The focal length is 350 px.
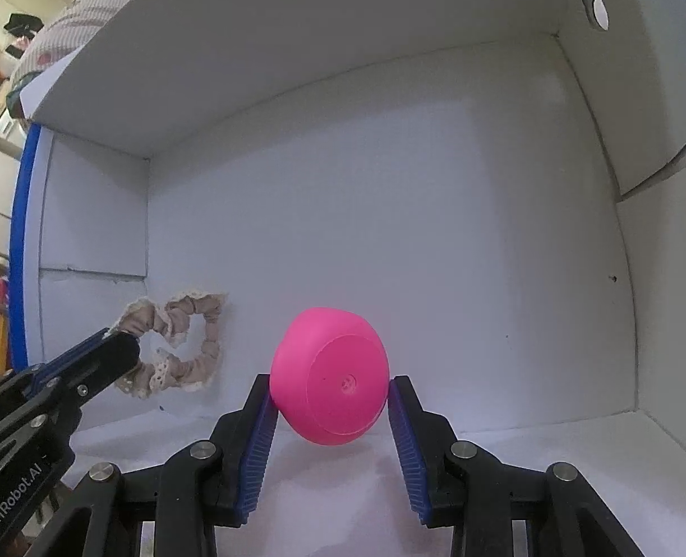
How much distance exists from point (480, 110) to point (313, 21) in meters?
0.098

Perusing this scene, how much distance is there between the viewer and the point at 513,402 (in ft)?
0.465

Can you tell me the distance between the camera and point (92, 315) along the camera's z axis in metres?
0.194

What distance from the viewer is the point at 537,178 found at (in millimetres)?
145

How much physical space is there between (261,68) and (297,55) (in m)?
0.023

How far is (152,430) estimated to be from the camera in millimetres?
190

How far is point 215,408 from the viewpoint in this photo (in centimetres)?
20.6

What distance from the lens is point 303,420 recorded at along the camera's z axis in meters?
0.101

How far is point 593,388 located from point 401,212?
0.431 feet

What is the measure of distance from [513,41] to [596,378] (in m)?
0.188

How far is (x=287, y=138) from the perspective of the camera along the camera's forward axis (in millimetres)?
200

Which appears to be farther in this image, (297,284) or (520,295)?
(297,284)

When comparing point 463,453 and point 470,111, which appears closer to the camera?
point 463,453

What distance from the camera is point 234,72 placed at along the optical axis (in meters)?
0.175

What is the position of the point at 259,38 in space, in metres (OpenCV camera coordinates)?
(-0.044, -0.131, 0.150)

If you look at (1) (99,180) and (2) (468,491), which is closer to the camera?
(2) (468,491)

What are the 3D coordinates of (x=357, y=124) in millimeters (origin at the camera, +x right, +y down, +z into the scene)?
(8, -88, 183)
